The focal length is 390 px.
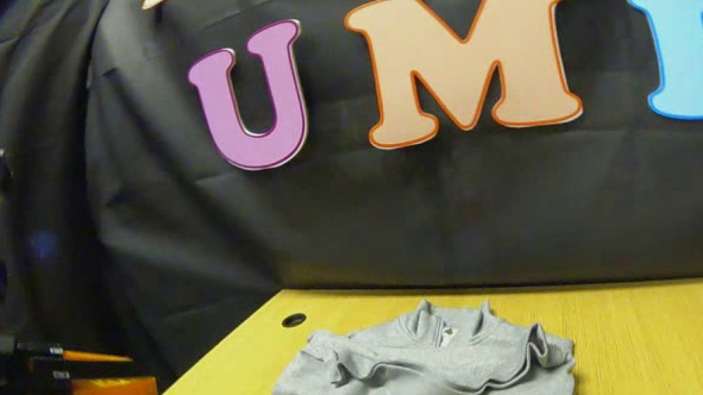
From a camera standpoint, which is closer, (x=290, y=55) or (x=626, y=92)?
(x=626, y=92)

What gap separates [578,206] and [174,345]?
3.378 ft

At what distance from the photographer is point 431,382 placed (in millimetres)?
390

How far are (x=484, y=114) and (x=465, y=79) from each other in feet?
0.247

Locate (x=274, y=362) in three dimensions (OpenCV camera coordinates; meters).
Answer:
(-0.147, 0.295, 0.580)

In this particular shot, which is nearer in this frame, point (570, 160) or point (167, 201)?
point (570, 160)

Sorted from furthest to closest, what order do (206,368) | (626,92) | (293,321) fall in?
(293,321), (206,368), (626,92)

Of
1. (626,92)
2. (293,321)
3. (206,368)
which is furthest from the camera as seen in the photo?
(293,321)

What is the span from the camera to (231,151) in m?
0.735

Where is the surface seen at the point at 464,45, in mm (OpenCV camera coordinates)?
(159, -288, 566)

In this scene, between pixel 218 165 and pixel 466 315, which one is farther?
pixel 218 165

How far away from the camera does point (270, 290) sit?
876 millimetres

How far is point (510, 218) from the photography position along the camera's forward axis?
0.605 metres

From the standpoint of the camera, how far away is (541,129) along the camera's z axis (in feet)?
1.821

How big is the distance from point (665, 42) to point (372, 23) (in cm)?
50.3

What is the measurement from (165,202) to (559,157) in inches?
30.51

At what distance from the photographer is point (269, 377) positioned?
0.537 meters

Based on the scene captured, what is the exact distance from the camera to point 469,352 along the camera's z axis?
1.504ft

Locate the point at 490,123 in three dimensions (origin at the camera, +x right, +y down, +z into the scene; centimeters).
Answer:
(21.6, -14.3, 58.4)

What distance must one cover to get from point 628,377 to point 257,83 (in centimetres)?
78.7

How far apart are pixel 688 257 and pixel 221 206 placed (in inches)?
36.44

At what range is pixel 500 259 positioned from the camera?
628mm

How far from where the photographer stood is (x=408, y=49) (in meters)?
0.599
